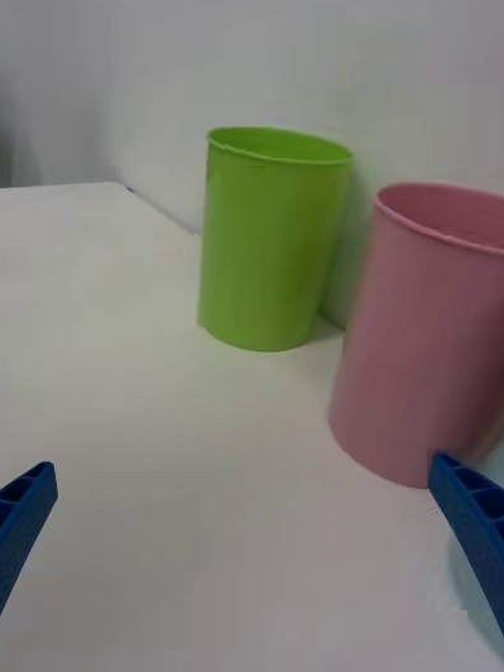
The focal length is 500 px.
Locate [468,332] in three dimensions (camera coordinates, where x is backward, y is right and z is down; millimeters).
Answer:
(-355, 153, -2)

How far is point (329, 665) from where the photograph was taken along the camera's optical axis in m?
0.303

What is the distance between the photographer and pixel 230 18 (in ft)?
2.206

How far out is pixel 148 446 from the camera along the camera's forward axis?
0.436 metres

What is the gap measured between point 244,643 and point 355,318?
0.257 meters

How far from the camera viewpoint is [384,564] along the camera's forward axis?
0.369 m

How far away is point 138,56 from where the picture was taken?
2.903 ft

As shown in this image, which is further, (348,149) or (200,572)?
(348,149)

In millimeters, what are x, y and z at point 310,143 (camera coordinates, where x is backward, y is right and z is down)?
(-588, 69, -229)

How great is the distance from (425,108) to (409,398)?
0.971ft

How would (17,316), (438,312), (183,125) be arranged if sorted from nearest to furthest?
(438,312) → (17,316) → (183,125)

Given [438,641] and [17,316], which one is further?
[17,316]

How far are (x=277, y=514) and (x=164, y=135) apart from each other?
72.0 cm

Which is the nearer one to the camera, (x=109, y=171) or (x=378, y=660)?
(x=378, y=660)

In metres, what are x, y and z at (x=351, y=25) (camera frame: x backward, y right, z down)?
(-0.530, 0.108, -0.335)

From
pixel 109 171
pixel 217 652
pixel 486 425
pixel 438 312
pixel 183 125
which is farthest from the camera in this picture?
pixel 109 171

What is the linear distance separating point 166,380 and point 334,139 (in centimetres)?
34.4

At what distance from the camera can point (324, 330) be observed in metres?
0.656

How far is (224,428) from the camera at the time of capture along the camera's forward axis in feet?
1.539

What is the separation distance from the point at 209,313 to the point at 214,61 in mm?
399

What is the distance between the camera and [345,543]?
380mm

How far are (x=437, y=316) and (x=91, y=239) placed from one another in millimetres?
622

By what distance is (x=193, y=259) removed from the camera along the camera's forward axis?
2.612 ft
